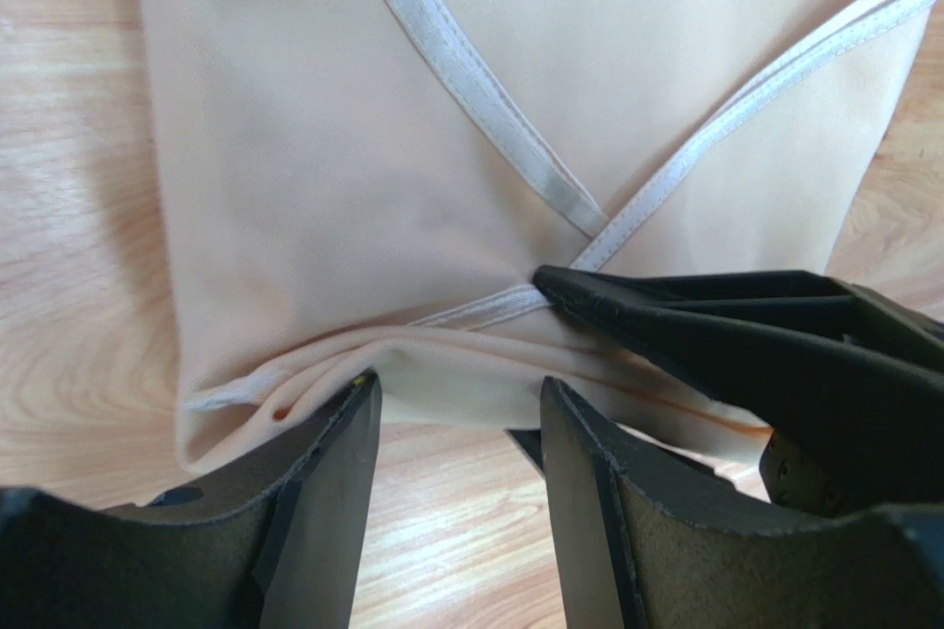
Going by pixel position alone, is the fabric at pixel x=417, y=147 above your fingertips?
yes
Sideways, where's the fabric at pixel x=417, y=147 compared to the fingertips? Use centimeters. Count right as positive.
-1.1
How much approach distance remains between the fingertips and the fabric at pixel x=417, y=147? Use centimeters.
4.7
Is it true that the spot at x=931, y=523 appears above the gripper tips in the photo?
no
